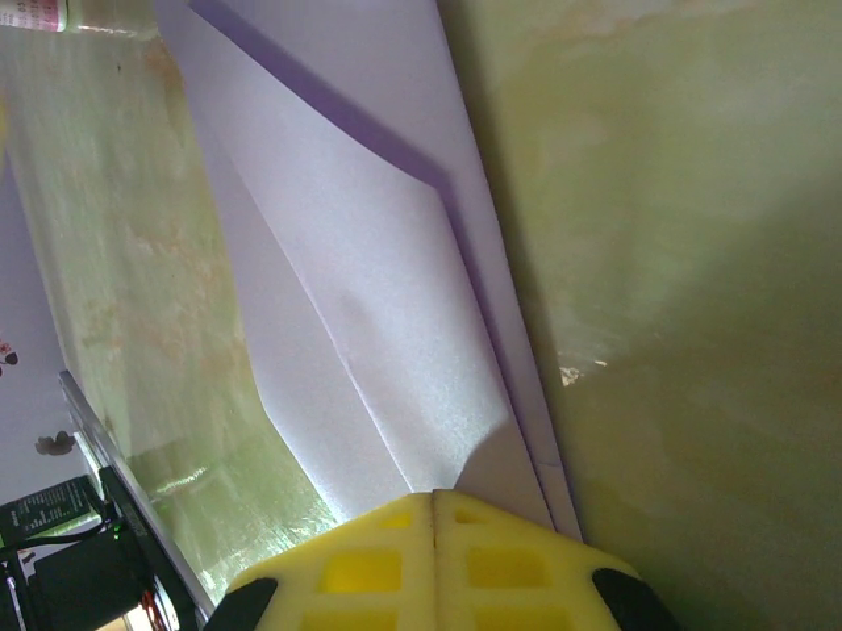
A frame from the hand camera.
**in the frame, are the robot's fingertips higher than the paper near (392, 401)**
No.

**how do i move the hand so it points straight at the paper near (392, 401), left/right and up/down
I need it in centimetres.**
Left: 0.8 centimetres, up: 1.7 centimetres.

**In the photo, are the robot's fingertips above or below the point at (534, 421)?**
Below.

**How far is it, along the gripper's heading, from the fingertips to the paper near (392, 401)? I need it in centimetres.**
1.3 centimetres.

